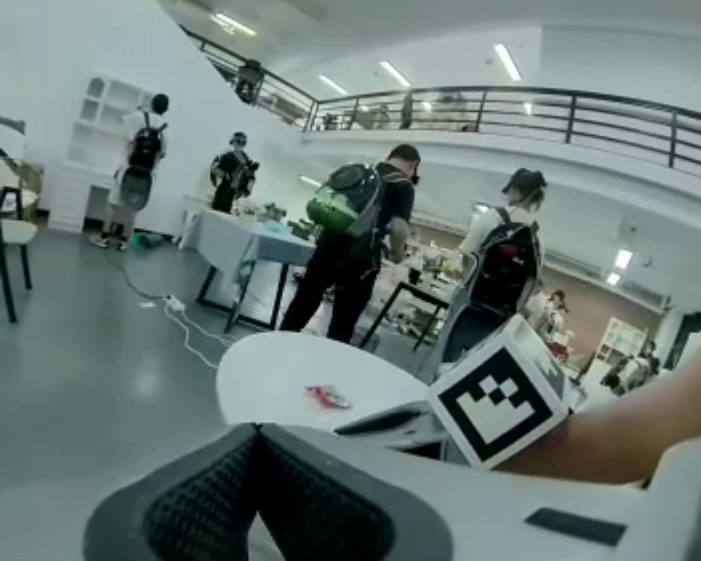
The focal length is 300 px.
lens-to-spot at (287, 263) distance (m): 2.03
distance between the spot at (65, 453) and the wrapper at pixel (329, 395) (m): 0.95
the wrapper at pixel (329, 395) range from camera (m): 0.49
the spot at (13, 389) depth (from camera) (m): 0.66
